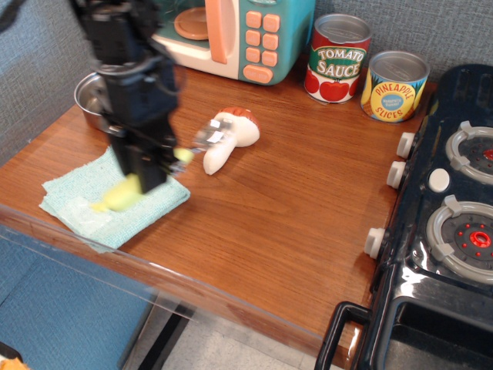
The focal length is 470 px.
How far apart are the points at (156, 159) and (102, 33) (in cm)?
9.7
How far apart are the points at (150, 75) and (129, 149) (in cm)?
7.8
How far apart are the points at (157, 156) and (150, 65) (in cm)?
6.6
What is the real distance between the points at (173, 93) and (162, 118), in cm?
2.2
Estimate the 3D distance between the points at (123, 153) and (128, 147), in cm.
0.7
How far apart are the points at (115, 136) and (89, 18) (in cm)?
10.0
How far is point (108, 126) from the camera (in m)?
0.37
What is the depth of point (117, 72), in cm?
31.2
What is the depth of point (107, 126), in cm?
37.2
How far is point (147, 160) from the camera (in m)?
0.35
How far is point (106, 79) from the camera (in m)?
0.33
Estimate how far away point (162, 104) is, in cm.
35.4
